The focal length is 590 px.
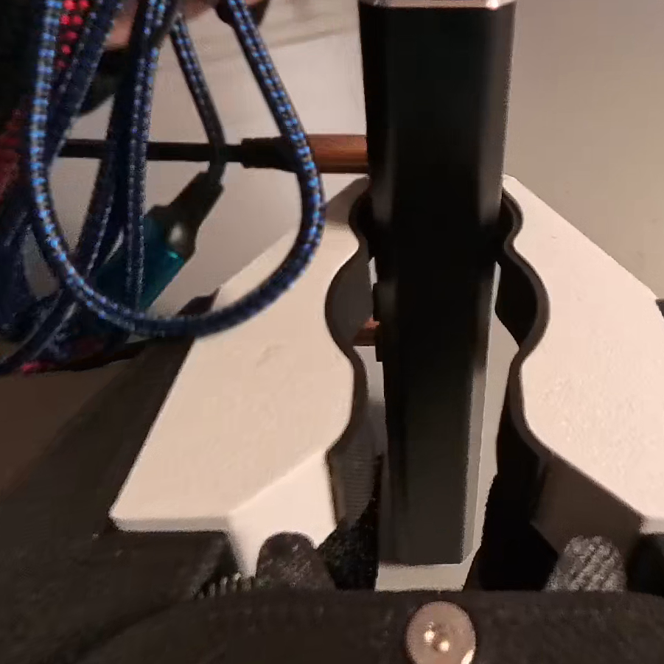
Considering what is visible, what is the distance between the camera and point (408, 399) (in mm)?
135

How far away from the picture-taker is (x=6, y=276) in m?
0.12

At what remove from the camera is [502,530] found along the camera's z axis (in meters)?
0.20

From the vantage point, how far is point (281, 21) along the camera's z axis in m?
0.46

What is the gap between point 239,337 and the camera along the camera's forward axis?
9.3 centimetres

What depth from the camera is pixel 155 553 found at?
69 mm

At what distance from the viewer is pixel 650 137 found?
0.31 metres

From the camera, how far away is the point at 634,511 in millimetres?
64

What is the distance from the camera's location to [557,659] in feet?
0.17
